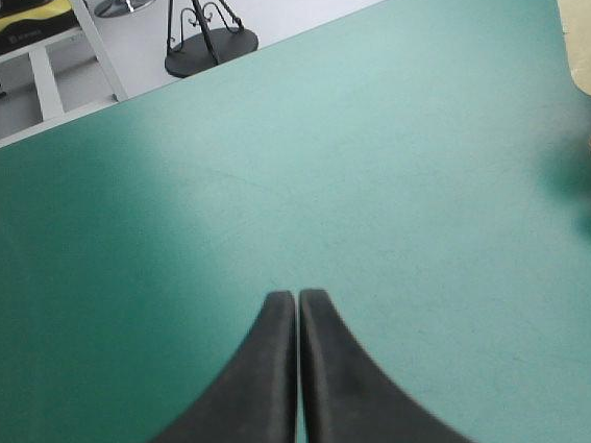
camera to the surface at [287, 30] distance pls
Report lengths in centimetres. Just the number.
298.1
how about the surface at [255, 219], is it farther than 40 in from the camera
nope
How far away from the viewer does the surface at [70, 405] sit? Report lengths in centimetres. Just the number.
38.5
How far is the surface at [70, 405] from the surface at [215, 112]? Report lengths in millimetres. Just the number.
378
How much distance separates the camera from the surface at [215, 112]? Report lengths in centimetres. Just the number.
64.0
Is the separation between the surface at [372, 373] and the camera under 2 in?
nope
